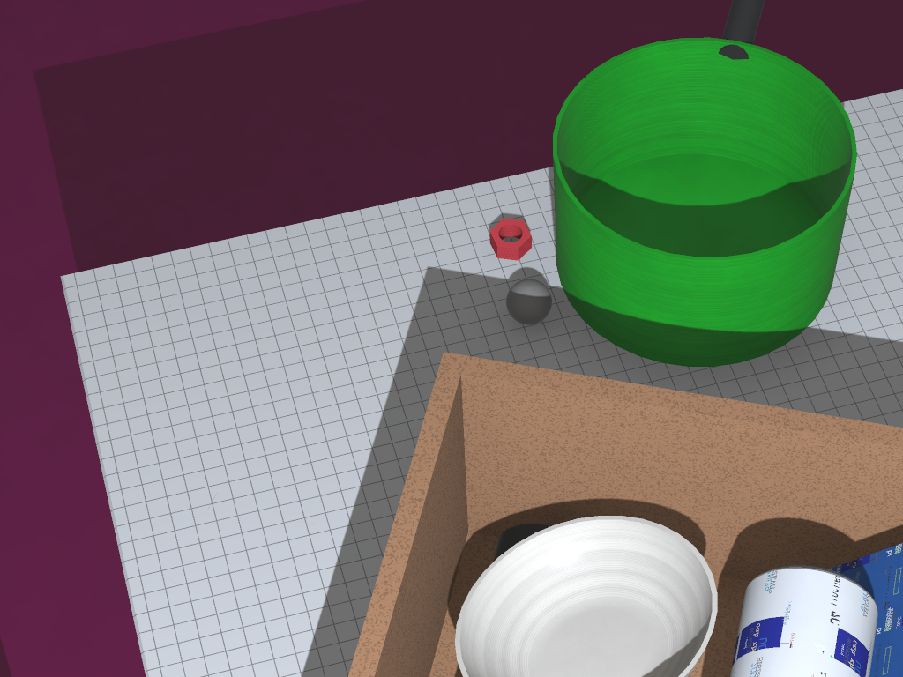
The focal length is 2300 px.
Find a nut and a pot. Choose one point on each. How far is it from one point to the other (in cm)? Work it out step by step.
Nut: at (511, 231), depth: about 161.8 cm
Pot: at (701, 189), depth: about 163.9 cm
Gap across the image: about 14.0 cm
Depth gap = 163.9 - 161.8 = 2.1 cm
Total distance = sqrt(gap across the image^2 + depth gap^2) = sqrt(14.0^2 + 2.1^2) = 14.2 cm
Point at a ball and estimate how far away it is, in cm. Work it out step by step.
Location: (528, 301)
Opposite edges: (506, 301), (551, 301)
Size in pixels = 551 - 506 = 45 px
Real size: about 3.0 cm
Distance = focal length * real size / size in pixels = 2300 * 3.0 / 45 = 153.3 cm
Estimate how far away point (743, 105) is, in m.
1.613
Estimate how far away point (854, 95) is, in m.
2.963
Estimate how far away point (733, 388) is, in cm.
153.5
